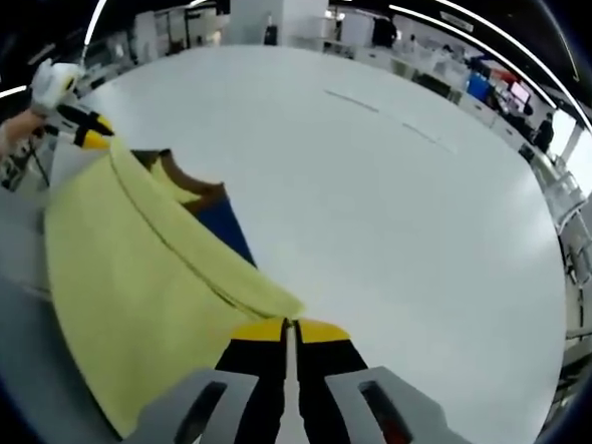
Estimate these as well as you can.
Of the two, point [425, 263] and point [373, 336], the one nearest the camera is point [373, 336].
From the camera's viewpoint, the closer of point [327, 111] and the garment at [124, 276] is the garment at [124, 276].
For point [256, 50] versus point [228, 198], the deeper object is point [256, 50].
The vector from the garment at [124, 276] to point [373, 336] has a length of 200 mm.
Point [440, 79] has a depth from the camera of 1381 mm.
